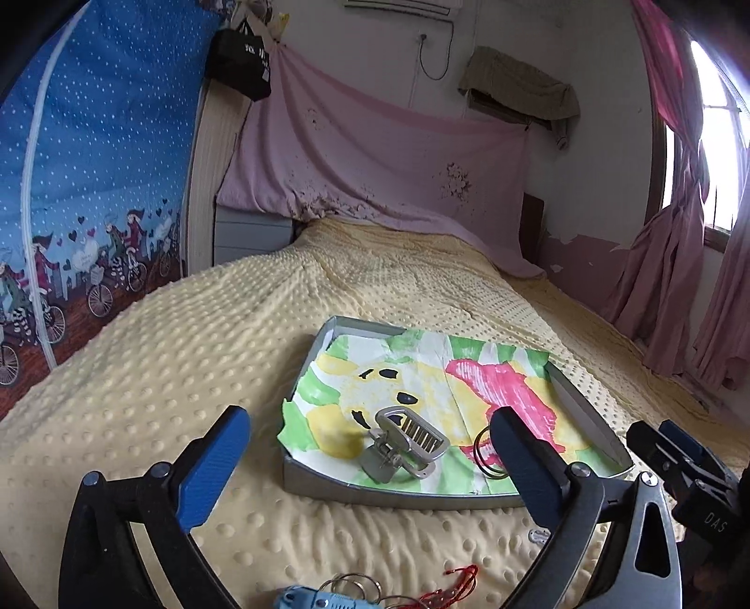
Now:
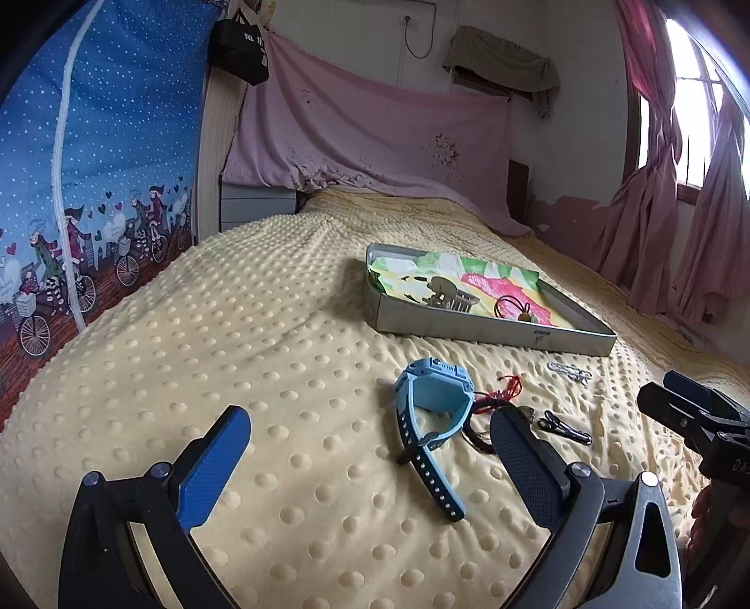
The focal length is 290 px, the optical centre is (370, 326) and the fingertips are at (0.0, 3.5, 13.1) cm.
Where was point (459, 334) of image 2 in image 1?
[405, 505]
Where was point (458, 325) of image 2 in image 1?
[401, 500]
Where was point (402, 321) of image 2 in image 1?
[318, 489]
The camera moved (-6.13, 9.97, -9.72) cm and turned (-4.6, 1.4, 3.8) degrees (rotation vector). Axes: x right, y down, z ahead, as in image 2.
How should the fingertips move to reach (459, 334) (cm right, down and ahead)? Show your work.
In image 1: (405, 505)
Lens distortion: too large to triangulate
Depth ≈ 27.6 cm
Right of the camera ≈ 8.7 cm
Down from the camera ≈ 0.8 cm
Offset = (right, down, depth) - fingertips = (8.7, 0.8, 27.6) - (0.0, 3.5, 13.1) = (8.7, -2.7, 14.5) cm
Between the fingers? no
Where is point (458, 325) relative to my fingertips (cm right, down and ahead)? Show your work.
In image 1: (401, 500)
Lens distortion: too large to triangulate
Depth ≈ 27.0 cm
Right of the camera ≈ 8.4 cm
Down from the camera ≈ -0.1 cm
Offset = (right, down, depth) - fingertips = (8.4, -0.1, 27.0) - (0.0, 3.5, 13.1) = (8.4, -3.6, 13.9) cm
Between the fingers? no
